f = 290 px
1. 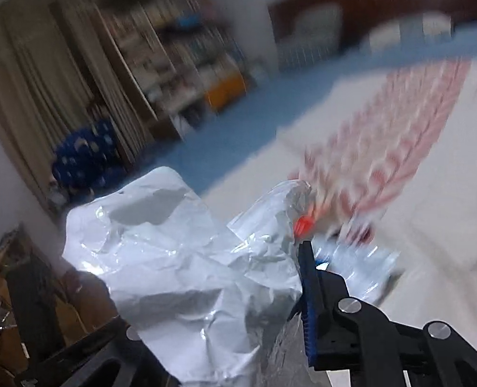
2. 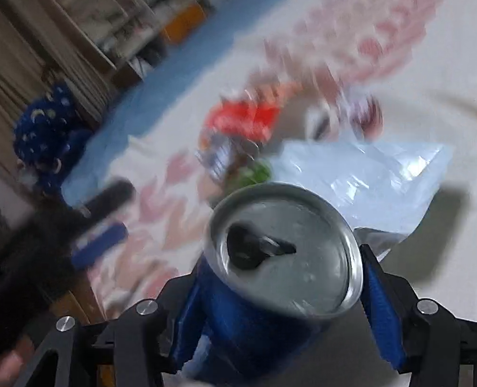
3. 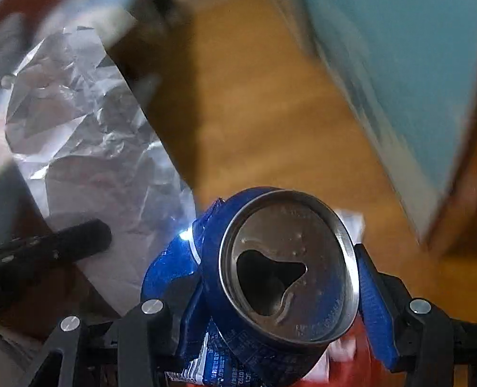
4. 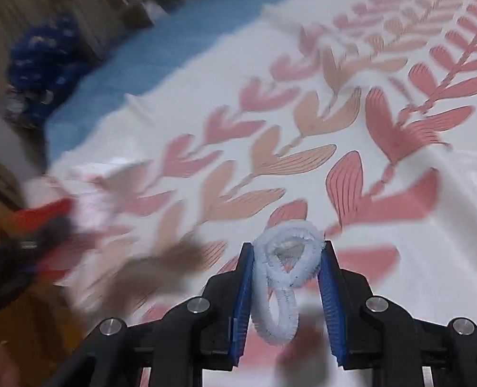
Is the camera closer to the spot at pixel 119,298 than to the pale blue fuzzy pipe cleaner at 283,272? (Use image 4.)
no
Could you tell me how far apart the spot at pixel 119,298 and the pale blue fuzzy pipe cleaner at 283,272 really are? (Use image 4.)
0.185 metres
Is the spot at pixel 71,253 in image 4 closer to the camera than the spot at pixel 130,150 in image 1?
yes
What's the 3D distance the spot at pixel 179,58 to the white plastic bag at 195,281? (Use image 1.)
2.710 metres
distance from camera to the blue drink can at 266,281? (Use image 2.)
0.095 metres
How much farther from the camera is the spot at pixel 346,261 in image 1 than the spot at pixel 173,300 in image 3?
0.285 metres
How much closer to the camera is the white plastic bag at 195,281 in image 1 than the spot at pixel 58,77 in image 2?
1.767 metres
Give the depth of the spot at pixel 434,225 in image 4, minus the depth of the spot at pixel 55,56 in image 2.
-1.621 metres
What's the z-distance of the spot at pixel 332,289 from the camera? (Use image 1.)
0.089 metres
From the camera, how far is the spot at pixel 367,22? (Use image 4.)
0.427 metres
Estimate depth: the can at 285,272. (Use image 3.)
0.107 metres
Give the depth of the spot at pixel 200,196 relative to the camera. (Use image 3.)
0.837 metres
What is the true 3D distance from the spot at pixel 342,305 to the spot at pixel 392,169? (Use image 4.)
0.172 metres
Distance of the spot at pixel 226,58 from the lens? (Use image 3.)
1.153 metres
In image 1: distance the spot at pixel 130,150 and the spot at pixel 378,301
2.450 metres
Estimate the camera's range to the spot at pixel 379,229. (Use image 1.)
0.374 metres
